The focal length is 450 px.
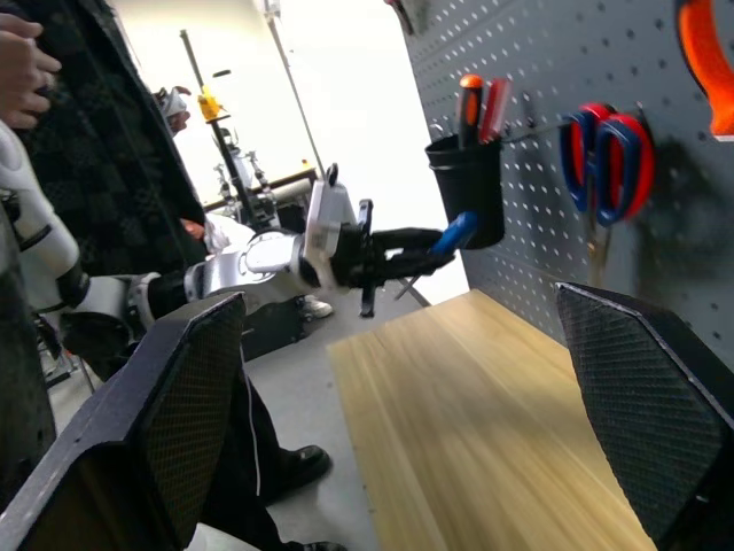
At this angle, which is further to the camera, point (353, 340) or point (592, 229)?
point (353, 340)

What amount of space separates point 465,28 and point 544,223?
9.17 inches

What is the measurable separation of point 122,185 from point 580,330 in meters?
0.869

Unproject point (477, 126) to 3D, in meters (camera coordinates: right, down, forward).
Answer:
(0.116, -0.149, 0.453)

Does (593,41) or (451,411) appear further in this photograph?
(451,411)

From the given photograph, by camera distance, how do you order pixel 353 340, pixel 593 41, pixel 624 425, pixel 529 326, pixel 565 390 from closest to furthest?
pixel 624 425 < pixel 593 41 < pixel 565 390 < pixel 529 326 < pixel 353 340

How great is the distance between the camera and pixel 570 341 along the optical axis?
98 mm

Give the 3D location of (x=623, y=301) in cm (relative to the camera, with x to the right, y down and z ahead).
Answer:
(4.7, 0.5, 8.0)

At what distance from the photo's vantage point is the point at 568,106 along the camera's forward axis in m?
0.374

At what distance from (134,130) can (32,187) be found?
0.492 meters

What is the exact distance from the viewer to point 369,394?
602mm

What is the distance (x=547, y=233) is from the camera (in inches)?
19.37

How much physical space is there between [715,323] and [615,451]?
0.305 meters

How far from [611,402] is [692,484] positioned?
2.0cm

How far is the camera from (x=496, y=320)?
2.246 ft

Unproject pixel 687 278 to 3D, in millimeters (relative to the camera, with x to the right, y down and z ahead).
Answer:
(231, 2, 319)

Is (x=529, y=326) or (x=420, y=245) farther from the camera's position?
(x=529, y=326)

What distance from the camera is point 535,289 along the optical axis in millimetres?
584

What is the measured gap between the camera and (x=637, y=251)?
35.7 cm

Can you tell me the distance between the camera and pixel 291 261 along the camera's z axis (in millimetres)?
434

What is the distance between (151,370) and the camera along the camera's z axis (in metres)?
0.066

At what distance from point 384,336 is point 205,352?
68.4 centimetres

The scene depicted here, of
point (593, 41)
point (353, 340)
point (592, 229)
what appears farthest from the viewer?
point (353, 340)
